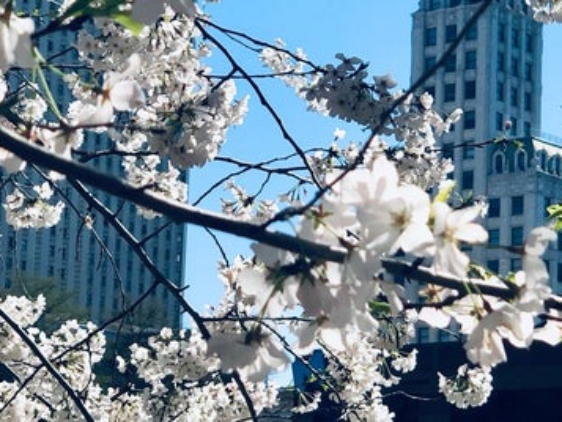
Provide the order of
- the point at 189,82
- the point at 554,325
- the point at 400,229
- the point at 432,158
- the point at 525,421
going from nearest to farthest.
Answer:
the point at 400,229
the point at 554,325
the point at 189,82
the point at 432,158
the point at 525,421

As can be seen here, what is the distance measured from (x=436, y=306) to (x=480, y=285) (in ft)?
0.51

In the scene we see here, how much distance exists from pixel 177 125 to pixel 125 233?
1.73 ft

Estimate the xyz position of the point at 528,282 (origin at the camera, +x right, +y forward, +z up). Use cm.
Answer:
(34, 220, -10)

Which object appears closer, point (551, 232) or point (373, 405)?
point (551, 232)

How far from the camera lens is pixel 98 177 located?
6.57 feet

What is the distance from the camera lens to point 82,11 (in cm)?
249

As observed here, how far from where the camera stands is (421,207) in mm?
2061

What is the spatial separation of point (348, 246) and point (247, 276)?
0.20 m

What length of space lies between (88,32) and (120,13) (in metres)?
3.93

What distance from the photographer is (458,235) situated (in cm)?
209

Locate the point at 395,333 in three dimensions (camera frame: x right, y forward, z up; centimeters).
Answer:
(41, 569, -44)

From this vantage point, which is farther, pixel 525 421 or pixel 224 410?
pixel 525 421

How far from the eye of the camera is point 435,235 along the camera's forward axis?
6.88 feet

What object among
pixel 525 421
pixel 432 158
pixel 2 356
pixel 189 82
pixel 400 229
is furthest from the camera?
pixel 525 421

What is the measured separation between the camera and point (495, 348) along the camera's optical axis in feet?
7.85

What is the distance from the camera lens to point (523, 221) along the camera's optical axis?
79607 millimetres

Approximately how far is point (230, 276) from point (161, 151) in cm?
132

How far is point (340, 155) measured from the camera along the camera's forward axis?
6.38 meters

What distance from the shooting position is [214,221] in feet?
6.65

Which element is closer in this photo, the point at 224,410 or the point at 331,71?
the point at 331,71

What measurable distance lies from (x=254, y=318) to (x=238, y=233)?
30 centimetres

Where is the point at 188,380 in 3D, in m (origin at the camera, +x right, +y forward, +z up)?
(-0.43, 7.39, -0.79)
